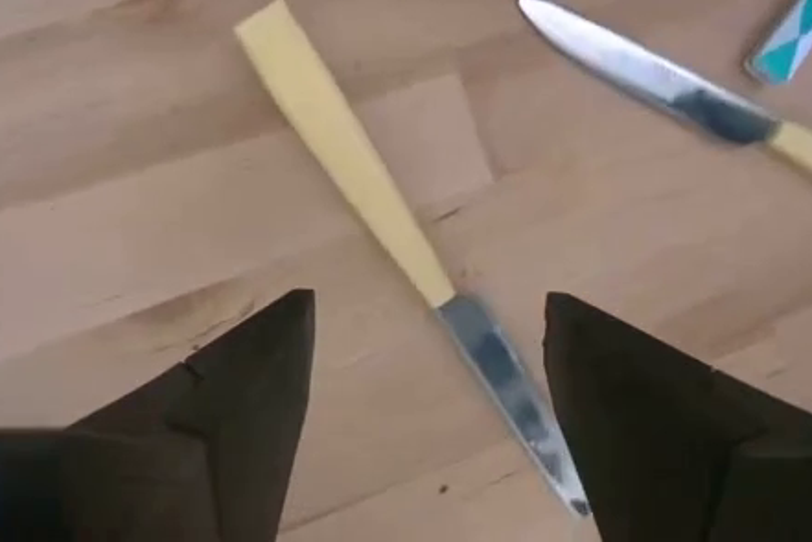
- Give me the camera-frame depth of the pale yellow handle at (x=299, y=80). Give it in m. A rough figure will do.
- Roughly 0.18 m.
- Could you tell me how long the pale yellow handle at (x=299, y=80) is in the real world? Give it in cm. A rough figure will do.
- It comes to about 11 cm.
